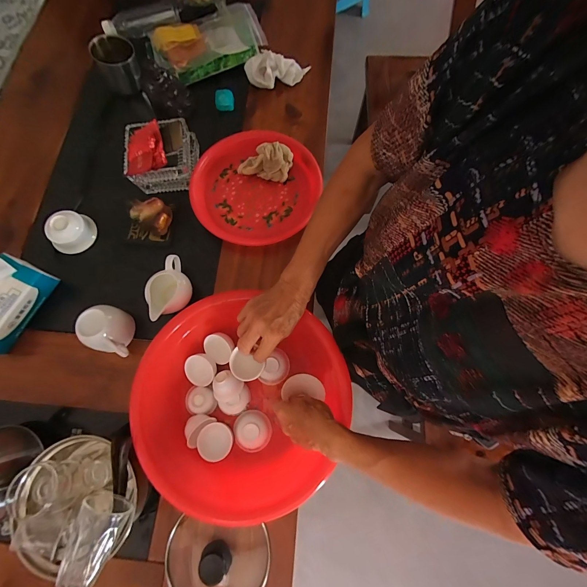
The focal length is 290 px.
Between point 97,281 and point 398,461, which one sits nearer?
point 398,461

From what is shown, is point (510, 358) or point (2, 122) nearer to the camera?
point (510, 358)

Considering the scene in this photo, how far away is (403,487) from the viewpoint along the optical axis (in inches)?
12.18

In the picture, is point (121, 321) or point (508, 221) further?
point (121, 321)

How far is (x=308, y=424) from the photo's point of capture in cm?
36.4

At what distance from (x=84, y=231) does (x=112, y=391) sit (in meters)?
0.318

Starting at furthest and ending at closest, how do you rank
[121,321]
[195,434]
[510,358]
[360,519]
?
[360,519] > [121,321] > [195,434] > [510,358]

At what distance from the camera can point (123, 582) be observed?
436mm

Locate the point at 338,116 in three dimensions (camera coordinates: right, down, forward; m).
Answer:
(0.250, -0.990, 1.645)

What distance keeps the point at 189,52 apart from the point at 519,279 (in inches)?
33.53

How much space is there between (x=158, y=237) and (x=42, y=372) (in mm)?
312

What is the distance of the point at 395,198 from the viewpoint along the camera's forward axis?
306 mm

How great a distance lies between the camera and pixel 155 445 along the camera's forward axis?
41.9 centimetres

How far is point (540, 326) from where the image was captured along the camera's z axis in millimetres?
182

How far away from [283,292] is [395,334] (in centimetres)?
15.6

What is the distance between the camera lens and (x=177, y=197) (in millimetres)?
616

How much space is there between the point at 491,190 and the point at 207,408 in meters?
0.465

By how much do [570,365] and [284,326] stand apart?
27.6 cm

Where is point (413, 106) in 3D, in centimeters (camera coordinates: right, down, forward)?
(10.8, -16.8, 26.4)

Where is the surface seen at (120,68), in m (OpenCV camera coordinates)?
(-0.368, -0.480, 0.626)

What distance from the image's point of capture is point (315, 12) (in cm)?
84.1

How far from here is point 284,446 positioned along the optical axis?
0.483 m

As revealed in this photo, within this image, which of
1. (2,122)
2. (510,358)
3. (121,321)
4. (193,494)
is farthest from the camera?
(2,122)
